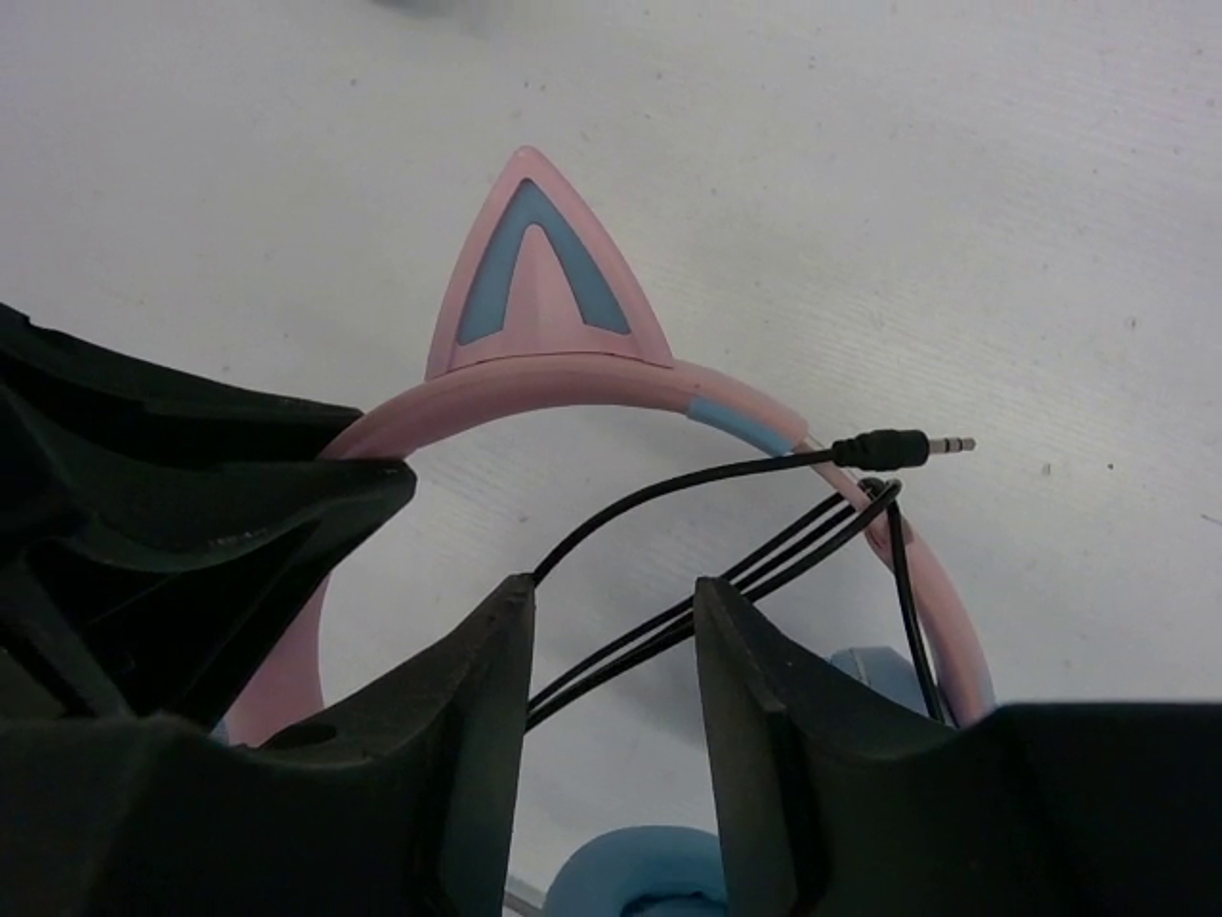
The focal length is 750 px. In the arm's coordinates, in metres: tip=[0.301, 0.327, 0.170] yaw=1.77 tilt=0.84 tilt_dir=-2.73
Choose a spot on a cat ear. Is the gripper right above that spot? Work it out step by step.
Cat ear: at (541, 281)
Spot straight below the gripper: (709, 508)
Gap right in the picture ≈ -0.013 m
Gap up in the picture ≈ 0.060 m
Picture right, in the arm's axes = (cos(yaw), sin(yaw)) = (cos(1.77), sin(1.77)) = (-0.198, 0.980)
Picture up, in the arm's axes = (-sin(yaw), cos(yaw)) = (-0.980, -0.198)
Move = gap right × picture right + gap up × picture up = -0.013 × (-0.198, 0.980) + 0.060 × (-0.980, -0.198) = (-0.056, -0.025) m
Target = tip + move = (0.301, 0.327) + (-0.056, -0.025) = (0.245, 0.302) m
Length of the move = √((-0.056)² + (-0.025)²) = 0.061 m
Lined up (within 0.02 m)? 0.061 ≥ 0.02, so no
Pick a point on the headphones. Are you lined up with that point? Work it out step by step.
Headphones: at (545, 323)
Spot straight below the gripper: (709, 508)
Gap right in the picture ≈ -0.014 m
Gap up in the picture ≈ 0.052 m
Picture right, in the arm's axes = (cos(yaw), sin(yaw)) = (cos(1.77), sin(1.77)) = (-0.198, 0.980)
Picture up, in the arm's axes = (-sin(yaw), cos(yaw)) = (-0.980, -0.198)
Move = gap right × picture right + gap up × picture up = -0.014 × (-0.198, 0.980) + 0.052 × (-0.980, -0.198) = (-0.048, -0.024) m
Target = tip + move = (0.301, 0.327) + (-0.048, -0.024) = (0.253, 0.303) m
Length of the move = √((-0.048)² + (-0.024)²) = 0.054 m
Lined up (within 0.02 m)? 0.054 ≥ 0.02, so no
